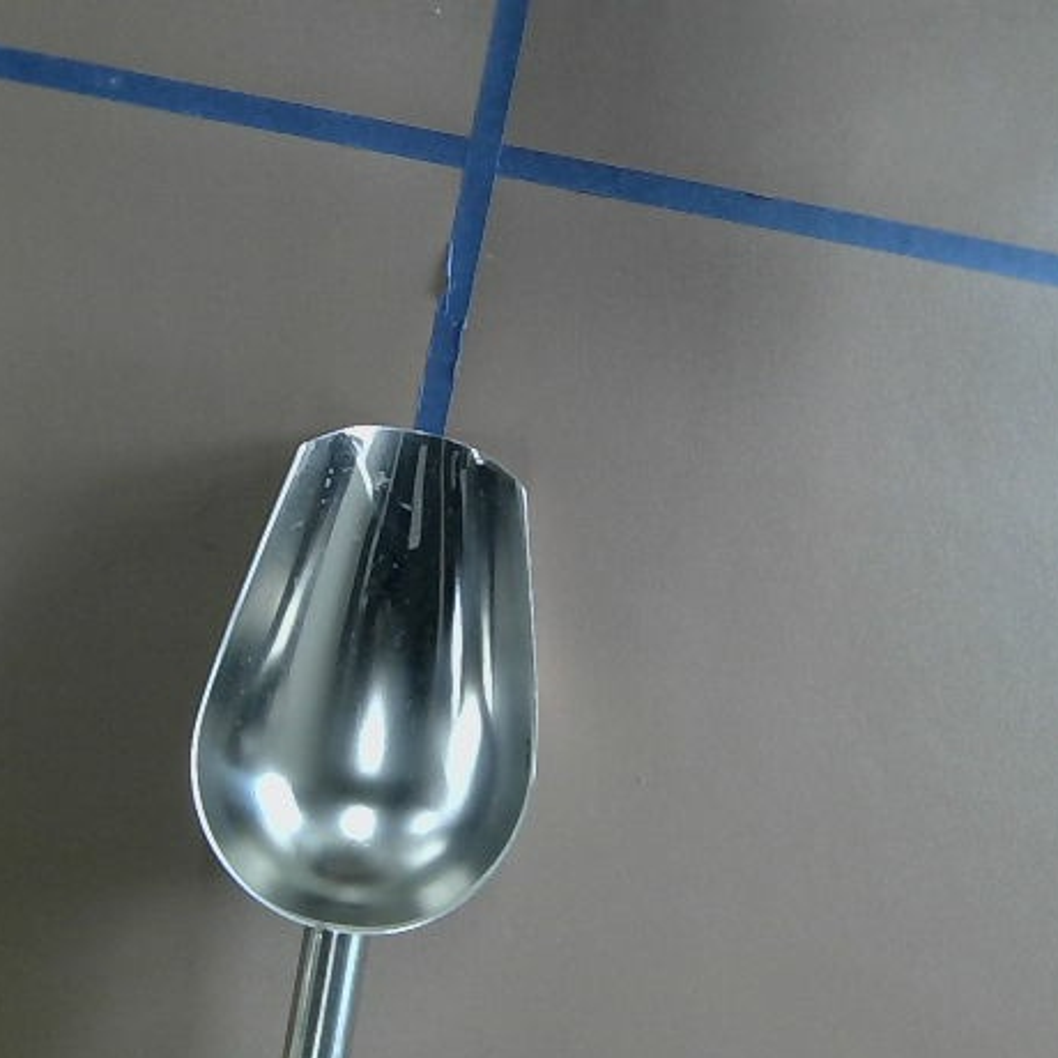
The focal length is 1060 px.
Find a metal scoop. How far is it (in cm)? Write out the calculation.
Position in the image: (364, 741)
Edge pixels: (194, 765), (532, 765)
Size in pixels = 532 − 194 = 338 px
Actual size ≈ 9.8 cm
Distance = focal length × actual size ÷ size in pixels = 1060 × 9.8 ÷ 338 = 30.7 cm
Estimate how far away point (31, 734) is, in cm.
34.4
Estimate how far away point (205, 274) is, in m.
0.340
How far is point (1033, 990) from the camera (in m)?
0.354
